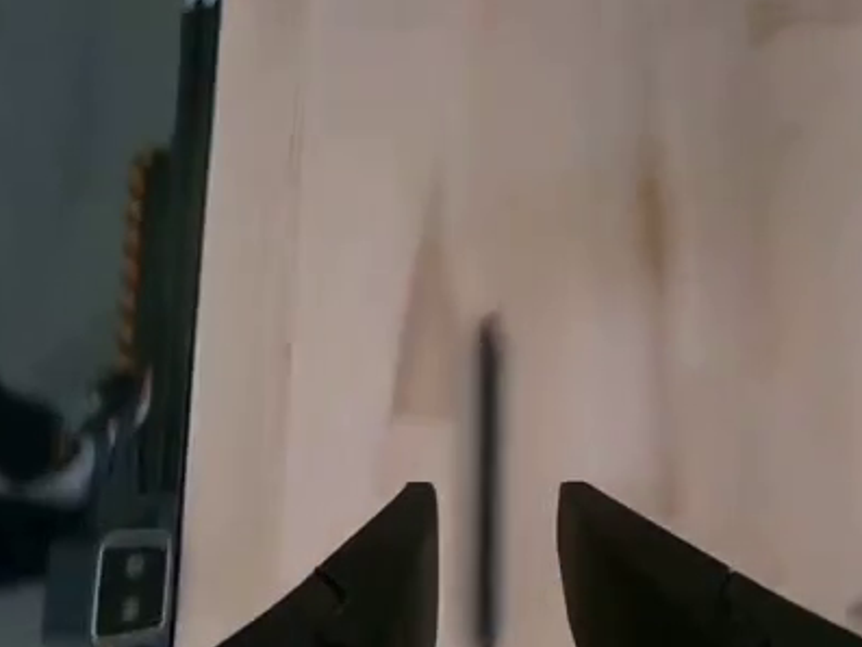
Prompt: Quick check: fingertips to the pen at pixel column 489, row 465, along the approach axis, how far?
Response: Roughly 18.2 cm.

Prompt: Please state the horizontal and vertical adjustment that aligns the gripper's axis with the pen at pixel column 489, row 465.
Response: Right 1.0 cm, down 8.4 cm.

